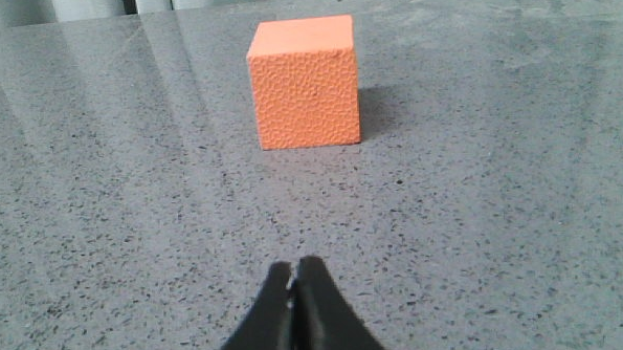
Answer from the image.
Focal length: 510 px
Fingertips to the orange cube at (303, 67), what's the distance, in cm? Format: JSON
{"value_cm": 18.3}
